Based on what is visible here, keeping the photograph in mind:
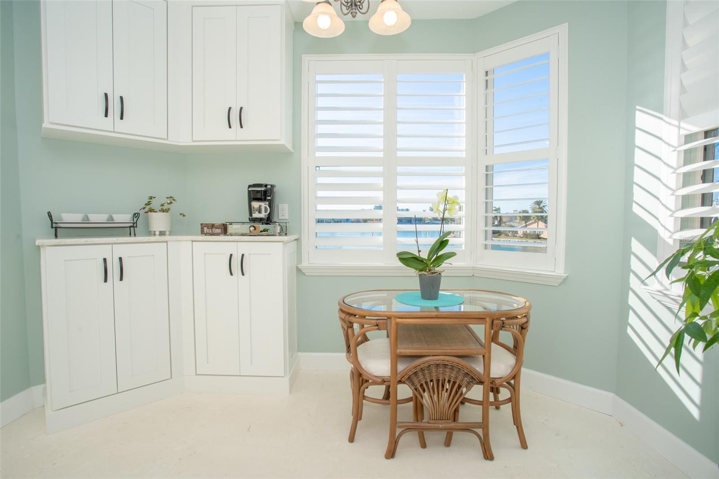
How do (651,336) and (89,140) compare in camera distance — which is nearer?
(651,336)

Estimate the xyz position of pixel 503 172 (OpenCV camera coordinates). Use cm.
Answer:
(109, -50, 255)

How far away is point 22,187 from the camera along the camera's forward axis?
219 cm

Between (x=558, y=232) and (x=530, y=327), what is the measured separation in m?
0.72

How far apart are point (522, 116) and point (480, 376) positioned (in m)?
1.87

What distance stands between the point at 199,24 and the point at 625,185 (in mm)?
3020

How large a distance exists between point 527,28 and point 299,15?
1700 millimetres

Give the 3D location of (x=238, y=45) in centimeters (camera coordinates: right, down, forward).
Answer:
(-86, -137, 238)

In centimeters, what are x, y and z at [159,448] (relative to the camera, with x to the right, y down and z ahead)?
(-108, 112, 182)

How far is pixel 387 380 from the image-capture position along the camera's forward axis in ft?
5.63

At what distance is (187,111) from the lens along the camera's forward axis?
2412mm

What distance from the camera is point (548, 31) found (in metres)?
2.32

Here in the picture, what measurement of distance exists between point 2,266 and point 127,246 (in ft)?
2.38

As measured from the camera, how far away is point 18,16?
2.16 m

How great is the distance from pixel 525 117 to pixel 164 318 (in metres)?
2.92

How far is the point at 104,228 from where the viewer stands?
2494 mm

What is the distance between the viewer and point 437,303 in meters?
1.81

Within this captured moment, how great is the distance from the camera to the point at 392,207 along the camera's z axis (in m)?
2.71

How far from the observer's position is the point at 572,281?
2.27 m

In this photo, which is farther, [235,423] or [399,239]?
[399,239]

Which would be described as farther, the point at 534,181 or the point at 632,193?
the point at 534,181
